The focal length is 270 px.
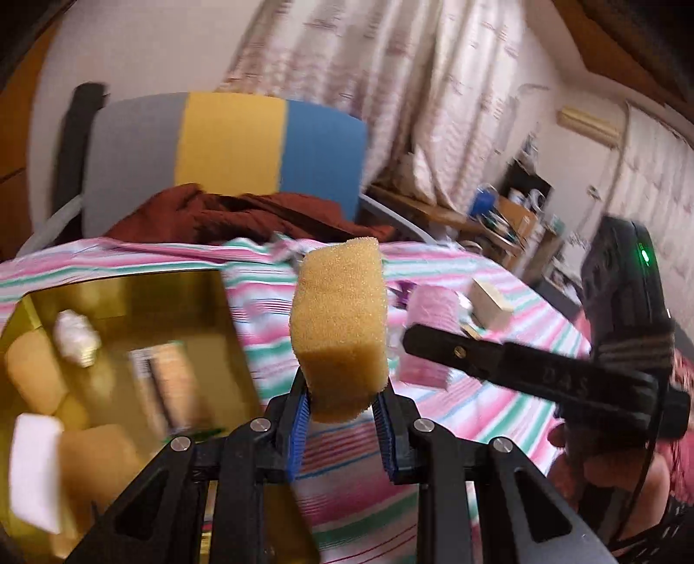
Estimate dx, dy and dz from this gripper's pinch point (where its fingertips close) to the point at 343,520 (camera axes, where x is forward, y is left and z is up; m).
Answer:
(0.011, -0.002, -0.118)

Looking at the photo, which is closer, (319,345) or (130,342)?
(319,345)

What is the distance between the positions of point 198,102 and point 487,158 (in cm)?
180.9

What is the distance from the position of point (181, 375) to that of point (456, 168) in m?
1.751

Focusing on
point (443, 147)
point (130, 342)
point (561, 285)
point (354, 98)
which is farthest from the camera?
point (561, 285)

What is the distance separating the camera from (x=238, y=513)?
0.143ft

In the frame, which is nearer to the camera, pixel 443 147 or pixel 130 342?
pixel 130 342

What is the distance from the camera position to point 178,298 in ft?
0.844

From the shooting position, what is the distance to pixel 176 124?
624 mm

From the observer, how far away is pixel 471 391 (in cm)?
28.2

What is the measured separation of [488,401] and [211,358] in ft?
1.034

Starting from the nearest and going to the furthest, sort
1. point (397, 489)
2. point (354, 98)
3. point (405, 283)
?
point (397, 489), point (405, 283), point (354, 98)

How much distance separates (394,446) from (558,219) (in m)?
3.209

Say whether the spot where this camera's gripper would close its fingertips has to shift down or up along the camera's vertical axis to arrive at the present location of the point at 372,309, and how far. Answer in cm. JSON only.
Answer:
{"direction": "up", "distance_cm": 3.2}

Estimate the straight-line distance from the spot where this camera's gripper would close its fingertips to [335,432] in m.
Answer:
0.102

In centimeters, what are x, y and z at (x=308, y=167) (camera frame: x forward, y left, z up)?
(92.7, 12.7, 52.3)

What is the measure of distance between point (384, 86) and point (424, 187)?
1.831ft

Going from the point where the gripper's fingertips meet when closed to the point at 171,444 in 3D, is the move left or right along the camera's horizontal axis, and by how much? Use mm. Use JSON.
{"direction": "left", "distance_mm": 55}

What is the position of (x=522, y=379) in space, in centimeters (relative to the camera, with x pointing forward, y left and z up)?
(7.8, -6.6, -2.8)

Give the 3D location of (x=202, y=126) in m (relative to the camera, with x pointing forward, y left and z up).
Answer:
(0.675, 0.476, 0.604)

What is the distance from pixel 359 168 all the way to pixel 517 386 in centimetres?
114.7

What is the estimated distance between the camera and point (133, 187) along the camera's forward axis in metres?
0.637

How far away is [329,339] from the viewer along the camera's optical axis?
0.293 feet

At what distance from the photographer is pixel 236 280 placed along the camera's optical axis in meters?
0.347

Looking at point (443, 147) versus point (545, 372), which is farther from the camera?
point (443, 147)

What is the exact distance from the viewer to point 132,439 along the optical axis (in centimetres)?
14.2

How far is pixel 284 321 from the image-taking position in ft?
0.978
